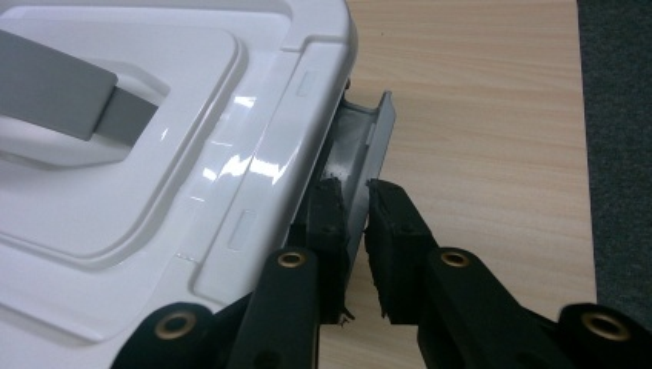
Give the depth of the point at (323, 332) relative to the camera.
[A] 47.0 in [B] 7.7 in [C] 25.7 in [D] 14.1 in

[B]

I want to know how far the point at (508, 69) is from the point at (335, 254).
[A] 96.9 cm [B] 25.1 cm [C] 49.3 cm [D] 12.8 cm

[B]

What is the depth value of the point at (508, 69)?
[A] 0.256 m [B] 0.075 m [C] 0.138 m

[A]

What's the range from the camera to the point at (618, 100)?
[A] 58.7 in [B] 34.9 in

[B]

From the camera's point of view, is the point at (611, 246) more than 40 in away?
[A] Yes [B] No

[B]

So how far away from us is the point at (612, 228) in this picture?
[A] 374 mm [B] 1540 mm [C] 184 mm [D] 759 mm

[D]

